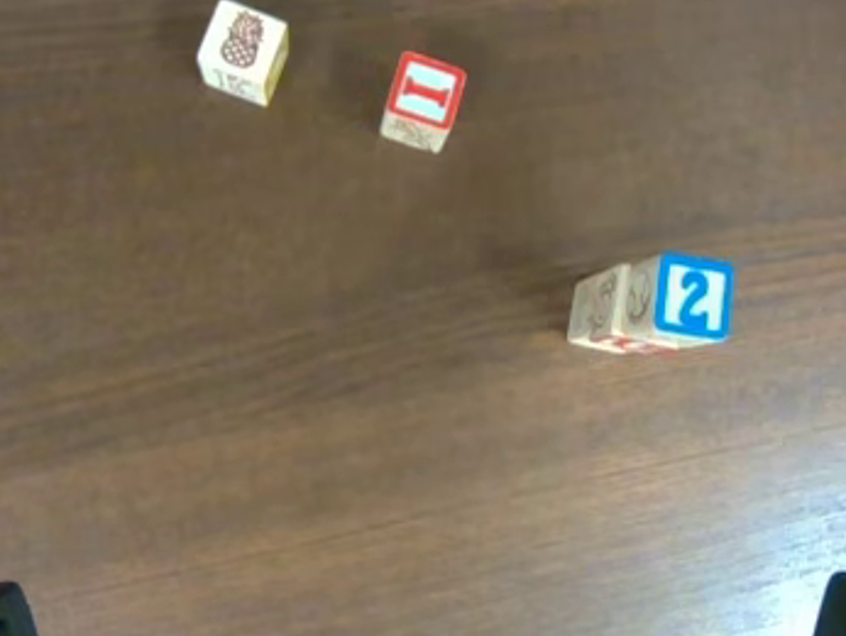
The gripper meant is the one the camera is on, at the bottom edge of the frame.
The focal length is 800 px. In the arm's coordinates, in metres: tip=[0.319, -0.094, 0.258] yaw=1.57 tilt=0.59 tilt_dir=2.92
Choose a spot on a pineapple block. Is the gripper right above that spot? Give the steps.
Pineapple block: pixel (243, 55)
Where the gripper would land: (345, 487)
Offset right in the picture ≈ -0.048 m
Offset up in the picture ≈ 0.185 m
Picture right, in the arm's axes = (cos(yaw), sin(yaw)) = (cos(1.57), sin(1.57)) = (0.001, 1.000)
Picture up, in the arm's axes = (-sin(yaw), cos(yaw)) = (-1.000, 0.001)
Move = offset right × picture right + offset up × picture up = -0.048 × (0.001, 1.000) + 0.185 × (-1.000, 0.001) = (-0.185, -0.048) m
Target = tip + move = (0.319, -0.094) + (-0.185, -0.048) = (0.134, -0.142) m
Distance to move = √((-0.185)² + (-0.048)²) = 0.191 m
Lined up (within 0.02 m)? 0.191 ≥ 0.02, so no
